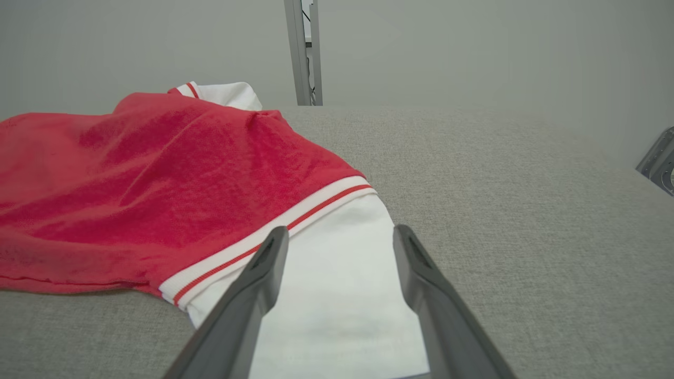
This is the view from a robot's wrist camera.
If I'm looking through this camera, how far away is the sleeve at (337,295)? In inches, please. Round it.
6 inches
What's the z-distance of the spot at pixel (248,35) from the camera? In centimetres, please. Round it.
58 centimetres
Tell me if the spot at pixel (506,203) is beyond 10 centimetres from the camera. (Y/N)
Y
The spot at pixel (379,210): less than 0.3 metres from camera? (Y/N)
Y
